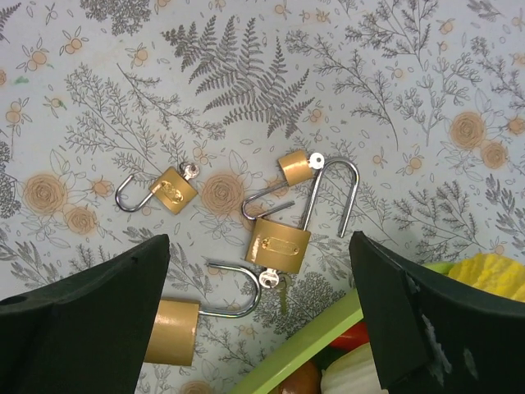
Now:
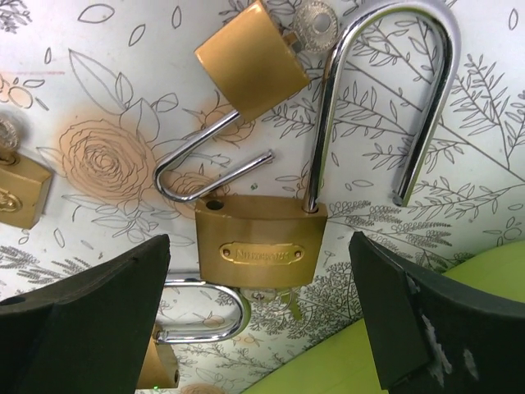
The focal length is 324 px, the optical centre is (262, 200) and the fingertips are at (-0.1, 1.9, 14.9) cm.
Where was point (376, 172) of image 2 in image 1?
[331, 221]
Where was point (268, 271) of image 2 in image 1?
[281, 257]
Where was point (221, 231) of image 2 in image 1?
[266, 230]
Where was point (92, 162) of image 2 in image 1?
[216, 192]
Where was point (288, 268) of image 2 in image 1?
[290, 258]
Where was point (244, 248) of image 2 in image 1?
[274, 241]
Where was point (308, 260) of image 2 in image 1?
[299, 256]
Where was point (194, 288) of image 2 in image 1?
[233, 275]
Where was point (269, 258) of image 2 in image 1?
[283, 250]
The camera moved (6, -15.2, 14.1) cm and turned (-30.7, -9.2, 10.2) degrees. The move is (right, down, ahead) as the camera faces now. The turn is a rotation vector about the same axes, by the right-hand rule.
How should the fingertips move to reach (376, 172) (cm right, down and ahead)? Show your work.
Same point in image 1: (331, 221)
Lens distortion: small
Without the rotation = (331, 221) rotated by (30.7, 9.2, -10.2) degrees = (388, 10)
Parallax in y = 10 - 172 = -162 px
Pixels from centre = 10 - 200 = -190 px
Depth = (focal length * move down - pixels from centre * move ahead) / parallax = (324 * (-15.2) - (-190) * 14.1) / (-162) = (-4924.8 - (-2679)) / (-162) = -2245.8 / (-162) = 13.9 cm
Right of the camera = (x - centre x) * depth / focal length = (376 - 262) * 13.9 / 324 = 4.9 cm
Down from the camera = (y - centre y) * depth / focal length = (172 - 200) * 13.9 / 324 = -1.2 cm
Offset = (right, down, depth) - fingertips = (4.9, -1.2, 13.9) - (-0.1, 1.9, 14.9) = (5.0, -3.1, -1.0) cm
Is that point where the fingertips would close? no
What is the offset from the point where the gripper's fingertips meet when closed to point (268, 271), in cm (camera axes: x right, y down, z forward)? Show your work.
Same point in image 1: (281, 257)
Lens distortion: small
Without the rotation = (281, 257) rotated by (30.7, 9.2, -10.2) degrees = (332, 67)
Parallax in y = 67 - 271 = -204 px
Pixels from centre = 67 - 200 = -133 px
Depth = (focal length * move down - pixels from centre * move ahead) / parallax = (324 * (-15.2) - (-133) * 14.1) / (-204) = (-4924.8 - (-1875.3)) / (-204) = -3049.5 / (-204) = 14.9 cm
Right of the camera = (x - centre x) * depth / focal length = (268 - 262) * 14.9 / 324 = 0.3 cm
Down from the camera = (y - centre y) * depth / focal length = (271 - 200) * 14.9 / 324 = 3.3 cm
Offset = (right, down, depth) - fingertips = (0.3, 3.3, 14.9) - (-0.1, 1.9, 14.9) = (0.4, 1.4, 0.0) cm
Is that point where the fingertips would close? yes
